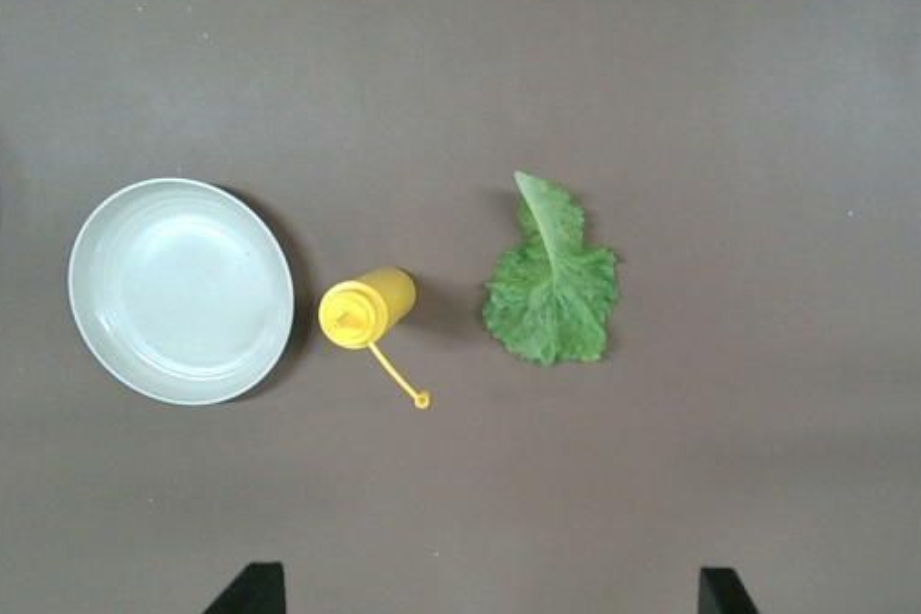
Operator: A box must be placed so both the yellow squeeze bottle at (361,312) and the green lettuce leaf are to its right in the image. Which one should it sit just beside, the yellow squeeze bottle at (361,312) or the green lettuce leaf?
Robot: the yellow squeeze bottle
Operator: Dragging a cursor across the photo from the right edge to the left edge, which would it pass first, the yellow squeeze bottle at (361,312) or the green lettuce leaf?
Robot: the green lettuce leaf
